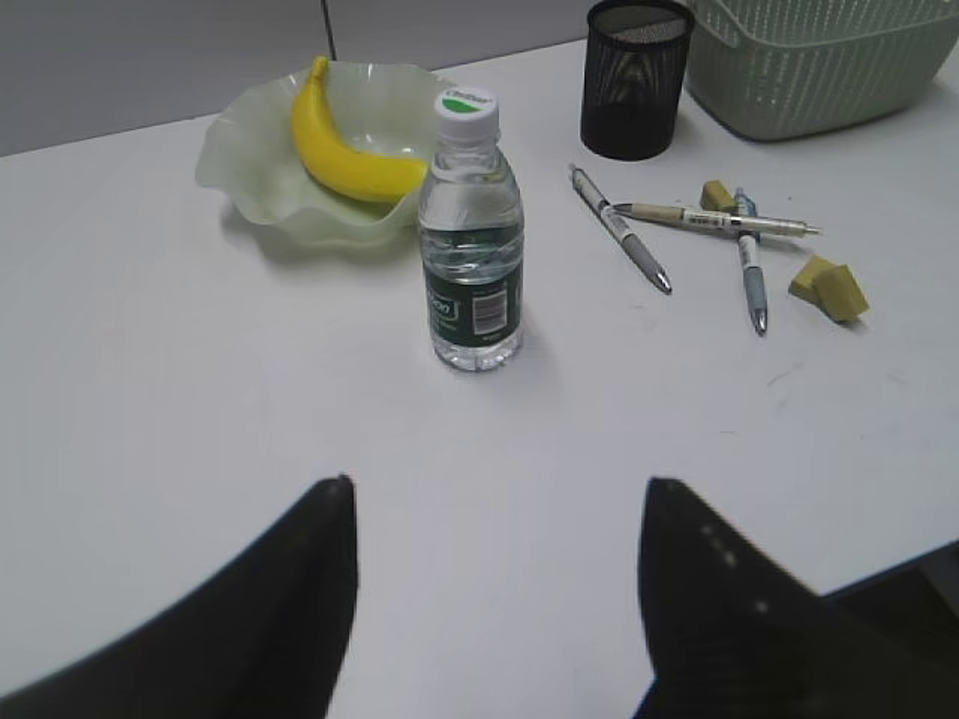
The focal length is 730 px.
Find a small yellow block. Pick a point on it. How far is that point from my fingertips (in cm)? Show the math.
Where the fingertips would meet: pixel (496, 549), depth ≈ 12.0 cm
Small yellow block: pixel (844, 303), depth ≈ 46.0 cm
Ahead = object depth - fingertip depth = 46.0 - 12.0 = 34.0 cm
Right of the fingertips ≈ 22.3 cm
Down from the fingertips ≈ -5.3 cm
Straight-line distance = √(ahead² + right² + down²) = √(34.0² + 22.3² + (-5.3)²) = 41.0 cm
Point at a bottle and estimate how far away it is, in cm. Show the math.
Location: (471, 205)
Opposite edges: (419, 232), (524, 225)
Size in pixels = √((524 - 419)² + (232 - 225)²) = 105 px
Actual size ≈ 5.6 cm
Depth = focal length × actual size / size in pixels = 730 × 5.6 / 105 = 38.9 cm
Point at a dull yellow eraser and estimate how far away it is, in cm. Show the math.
Location: (800, 285)
Opposite edges: (802, 299), (820, 258)
Size in pixels = √((820 - 802)² + (299 - 258)²) = 45 px
Actual size ≈ 3.0 cm
Depth = focal length × actual size / size in pixels = 730 × 3.0 / 45 = 48.7 cm
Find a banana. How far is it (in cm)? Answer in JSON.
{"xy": [361, 176], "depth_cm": 54.0}
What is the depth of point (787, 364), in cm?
44.9
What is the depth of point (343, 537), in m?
0.108
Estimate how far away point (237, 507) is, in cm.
39.5
